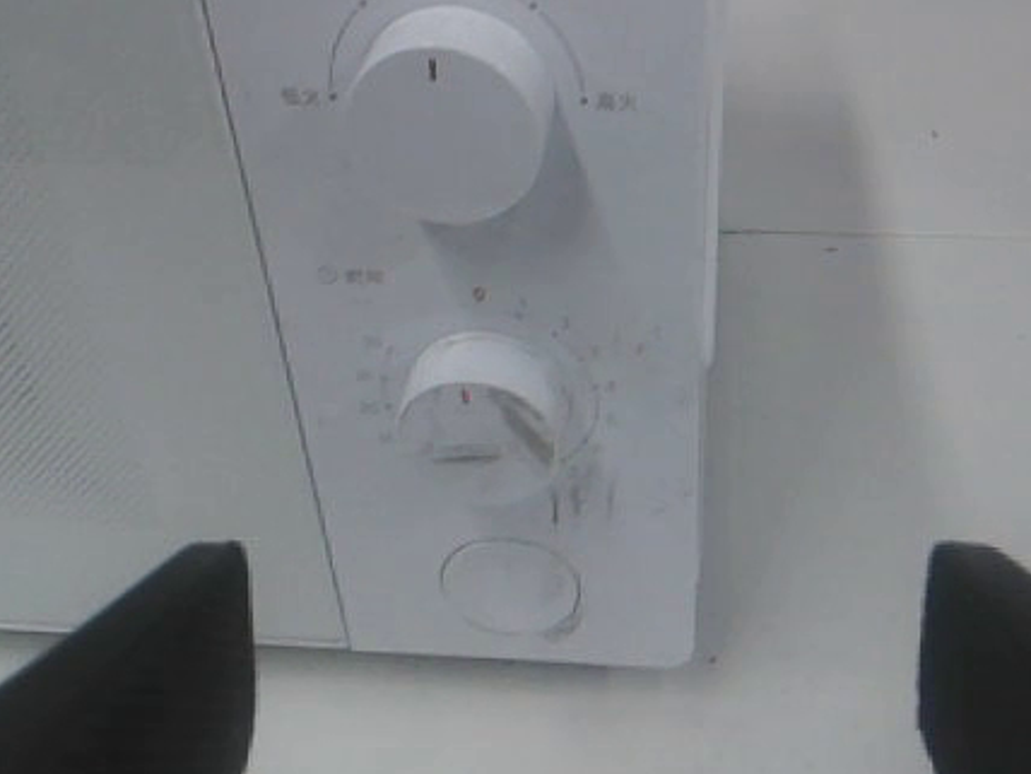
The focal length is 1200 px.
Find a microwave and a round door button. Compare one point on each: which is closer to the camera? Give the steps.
Microwave: pixel (268, 126), depth ≈ 23.9 cm
Round door button: pixel (509, 589), depth ≈ 31.1 cm
Depths: 23.9 < 31.1
Answer: microwave
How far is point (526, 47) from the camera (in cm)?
22.1
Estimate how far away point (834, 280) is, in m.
0.514
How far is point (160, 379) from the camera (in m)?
0.282
